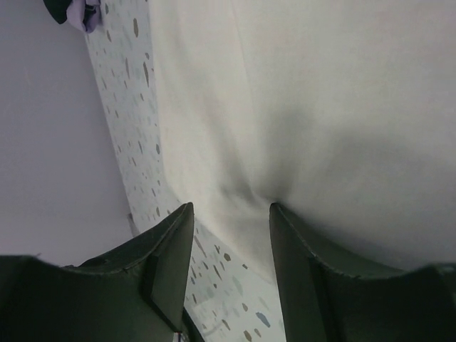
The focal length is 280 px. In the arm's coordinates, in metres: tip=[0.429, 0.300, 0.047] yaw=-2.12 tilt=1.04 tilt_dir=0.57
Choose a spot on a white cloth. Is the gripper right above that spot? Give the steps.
White cloth: at (314, 106)
Spot straight below the gripper: (249, 202)
Error right in the image ≈ 0.036 m
Error up in the image ≈ 0.061 m
Image right, in the arm's axes = (cos(yaw), sin(yaw)) = (cos(-2.12), sin(-2.12)) = (-0.522, -0.853)
Image up, in the arm's axes = (-sin(yaw), cos(yaw)) = (0.853, -0.522)
Move = error right × image right + error up × image up = 0.036 × (-0.522, -0.853) + 0.061 × (0.853, -0.522) = (0.033, -0.063) m
Target = tip + move = (0.429, 0.300) + (0.033, -0.063) = (0.462, 0.237) m
Length of the move = √(0.033² + (-0.063)²) = 0.071 m
Lined up (within 0.02 m)? 0.071 ≥ 0.02, so no
